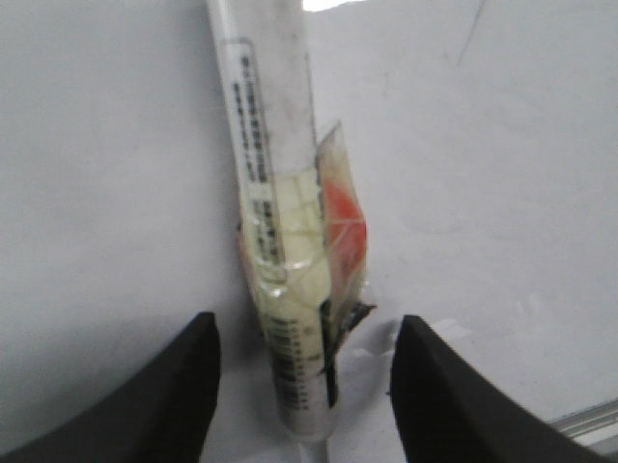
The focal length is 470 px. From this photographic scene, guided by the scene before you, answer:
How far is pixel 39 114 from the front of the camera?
10.0 centimetres

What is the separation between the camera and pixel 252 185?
0.279 feet

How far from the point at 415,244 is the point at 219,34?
0.08 m

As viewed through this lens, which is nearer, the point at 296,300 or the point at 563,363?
the point at 296,300

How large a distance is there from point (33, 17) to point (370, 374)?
121mm

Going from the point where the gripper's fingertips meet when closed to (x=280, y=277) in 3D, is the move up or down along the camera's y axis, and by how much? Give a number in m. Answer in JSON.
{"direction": "up", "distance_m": 0.021}

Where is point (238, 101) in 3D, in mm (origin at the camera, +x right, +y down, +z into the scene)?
(-12, -19, 80)

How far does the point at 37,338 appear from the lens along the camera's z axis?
4.61 inches

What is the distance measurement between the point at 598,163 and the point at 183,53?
109 millimetres

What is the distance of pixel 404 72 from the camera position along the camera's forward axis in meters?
0.11

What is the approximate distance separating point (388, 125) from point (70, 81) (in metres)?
0.07

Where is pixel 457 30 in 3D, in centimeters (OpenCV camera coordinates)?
(3.4, -4.2, 11.0)

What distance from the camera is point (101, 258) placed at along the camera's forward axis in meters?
0.11

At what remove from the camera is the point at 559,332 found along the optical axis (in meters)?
0.15

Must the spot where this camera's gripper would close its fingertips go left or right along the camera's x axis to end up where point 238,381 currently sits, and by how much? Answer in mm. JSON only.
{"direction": "left", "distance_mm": 19}

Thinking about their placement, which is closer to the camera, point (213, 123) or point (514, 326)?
point (213, 123)

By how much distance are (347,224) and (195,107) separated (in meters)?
0.04

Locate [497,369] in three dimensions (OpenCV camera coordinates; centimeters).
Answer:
(5.8, 4.9, 14.8)

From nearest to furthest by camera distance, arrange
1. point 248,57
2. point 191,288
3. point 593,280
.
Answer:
point 248,57
point 191,288
point 593,280

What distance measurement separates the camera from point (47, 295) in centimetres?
11.4

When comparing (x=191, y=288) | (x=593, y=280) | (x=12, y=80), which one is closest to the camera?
(x=12, y=80)

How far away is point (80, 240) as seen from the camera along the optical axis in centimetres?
11.1

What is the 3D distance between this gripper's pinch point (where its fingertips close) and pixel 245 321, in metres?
0.02

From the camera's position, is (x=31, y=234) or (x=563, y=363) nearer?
(x=31, y=234)

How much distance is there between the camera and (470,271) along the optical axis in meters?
0.13

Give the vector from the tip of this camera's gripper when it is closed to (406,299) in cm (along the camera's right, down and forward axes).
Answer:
(2.7, -0.9, 1.7)
